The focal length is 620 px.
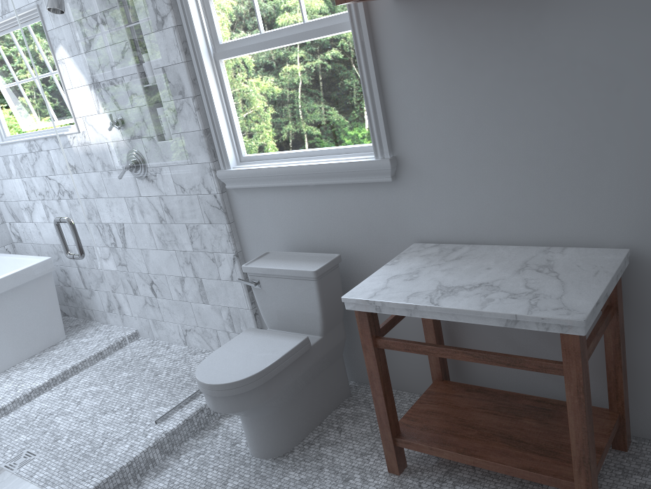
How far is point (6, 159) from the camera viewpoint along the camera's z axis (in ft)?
19.5

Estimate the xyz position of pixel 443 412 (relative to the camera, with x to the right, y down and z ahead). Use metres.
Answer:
(0.46, 0.66, 2.42)

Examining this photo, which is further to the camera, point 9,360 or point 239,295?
point 239,295

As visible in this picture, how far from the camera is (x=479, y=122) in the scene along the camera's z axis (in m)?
2.23

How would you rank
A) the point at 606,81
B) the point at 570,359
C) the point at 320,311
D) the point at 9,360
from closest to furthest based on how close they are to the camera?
the point at 570,359 < the point at 606,81 < the point at 320,311 < the point at 9,360

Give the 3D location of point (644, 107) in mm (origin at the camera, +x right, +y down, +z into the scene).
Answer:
(977, -419, 1896)

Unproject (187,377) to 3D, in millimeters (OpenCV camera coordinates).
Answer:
(-1152, 1112, 5200)

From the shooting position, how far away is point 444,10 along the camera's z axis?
216cm

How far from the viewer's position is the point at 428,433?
7.61 feet

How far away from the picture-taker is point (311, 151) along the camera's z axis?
2789 mm

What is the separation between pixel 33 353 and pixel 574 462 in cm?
455

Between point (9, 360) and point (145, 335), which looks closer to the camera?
point (9, 360)

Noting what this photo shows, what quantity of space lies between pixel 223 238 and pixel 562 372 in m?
4.25

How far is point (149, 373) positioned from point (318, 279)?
2973 mm

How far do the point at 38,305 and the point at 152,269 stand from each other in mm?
971

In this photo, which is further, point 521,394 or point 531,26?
point 521,394

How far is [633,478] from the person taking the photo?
2113 millimetres

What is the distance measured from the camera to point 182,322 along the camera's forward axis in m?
5.56

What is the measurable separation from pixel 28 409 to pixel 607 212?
4.18 m

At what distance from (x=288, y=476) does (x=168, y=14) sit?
2123 millimetres

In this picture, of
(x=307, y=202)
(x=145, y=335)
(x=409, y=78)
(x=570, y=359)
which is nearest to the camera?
(x=570, y=359)

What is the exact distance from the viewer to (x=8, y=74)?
6129mm

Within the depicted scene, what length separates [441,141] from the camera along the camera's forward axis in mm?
2346
